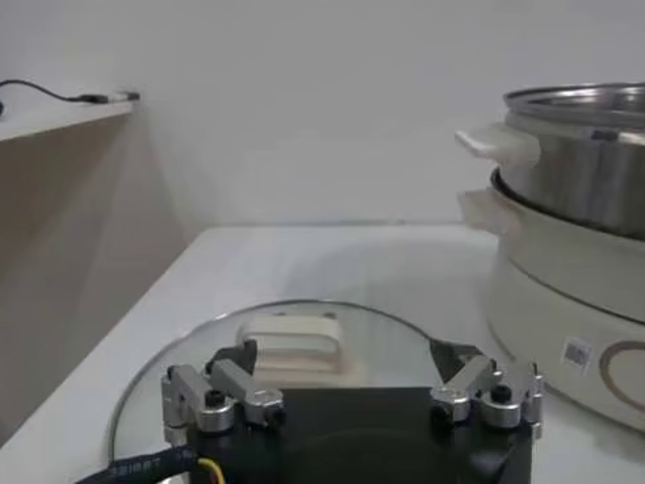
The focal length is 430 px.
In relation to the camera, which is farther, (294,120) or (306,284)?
(294,120)

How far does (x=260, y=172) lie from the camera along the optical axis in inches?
27.61

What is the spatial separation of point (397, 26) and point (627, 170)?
1.443 ft

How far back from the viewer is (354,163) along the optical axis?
0.682 metres

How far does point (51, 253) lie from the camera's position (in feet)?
2.582

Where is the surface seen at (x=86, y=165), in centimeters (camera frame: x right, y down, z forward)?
(-39.6, -12.9, 71.9)

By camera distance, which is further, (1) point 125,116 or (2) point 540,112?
(1) point 125,116

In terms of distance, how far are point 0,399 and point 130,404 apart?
0.838m

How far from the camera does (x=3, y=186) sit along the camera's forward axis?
0.744m

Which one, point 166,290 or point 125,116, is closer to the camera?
point 166,290

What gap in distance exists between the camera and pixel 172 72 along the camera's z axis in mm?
654

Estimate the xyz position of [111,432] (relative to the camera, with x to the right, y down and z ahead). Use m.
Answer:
(-0.162, 0.145, 0.326)

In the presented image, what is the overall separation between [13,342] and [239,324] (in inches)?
27.45

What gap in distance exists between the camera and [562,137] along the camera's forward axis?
0.286 metres

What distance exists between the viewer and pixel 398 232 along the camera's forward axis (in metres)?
0.679

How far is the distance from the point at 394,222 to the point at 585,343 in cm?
42.3

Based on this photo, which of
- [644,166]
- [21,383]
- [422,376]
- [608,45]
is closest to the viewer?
[644,166]

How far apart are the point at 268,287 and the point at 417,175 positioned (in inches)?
12.00

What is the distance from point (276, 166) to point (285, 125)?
0.216 feet

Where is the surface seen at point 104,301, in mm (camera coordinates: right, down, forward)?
(-417, 114, 818)

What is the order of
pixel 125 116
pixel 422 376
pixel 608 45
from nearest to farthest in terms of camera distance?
pixel 422 376
pixel 608 45
pixel 125 116

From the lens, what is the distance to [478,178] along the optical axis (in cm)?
67.2

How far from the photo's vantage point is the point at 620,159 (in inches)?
10.04
